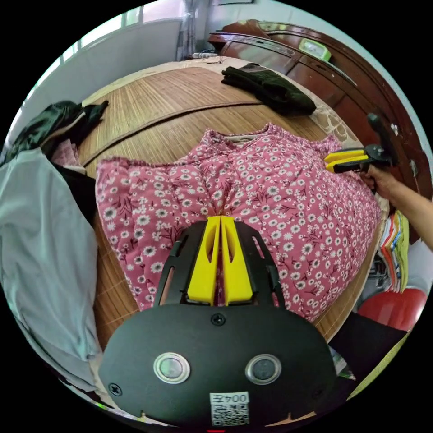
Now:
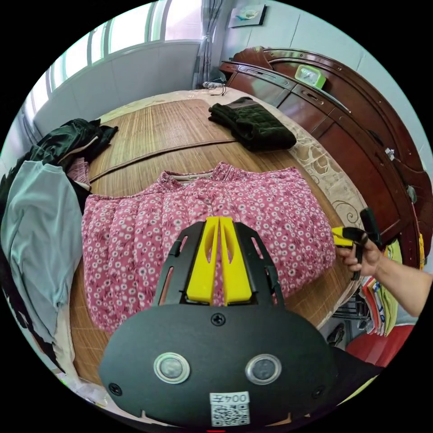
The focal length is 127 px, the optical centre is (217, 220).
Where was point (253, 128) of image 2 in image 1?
[287, 91]
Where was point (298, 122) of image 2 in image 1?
[311, 90]
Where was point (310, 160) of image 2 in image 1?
[331, 127]
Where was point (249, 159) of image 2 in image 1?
[284, 123]
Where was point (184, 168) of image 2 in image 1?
[225, 128]
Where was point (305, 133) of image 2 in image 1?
[321, 102]
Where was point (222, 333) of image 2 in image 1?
on the gripper
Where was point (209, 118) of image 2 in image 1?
[223, 82]
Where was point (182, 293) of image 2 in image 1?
on the gripper
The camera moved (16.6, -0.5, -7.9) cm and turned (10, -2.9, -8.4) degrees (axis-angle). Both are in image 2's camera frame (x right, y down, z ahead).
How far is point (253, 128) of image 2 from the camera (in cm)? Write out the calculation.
Match in image 1: (287, 91)
Lens distortion: too large to triangulate
Depth by eye ≈ 37.5 cm
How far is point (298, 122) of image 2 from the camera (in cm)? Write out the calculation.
Match in image 1: (311, 90)
Lens distortion: too large to triangulate
Depth by eye ≈ 49.7 cm
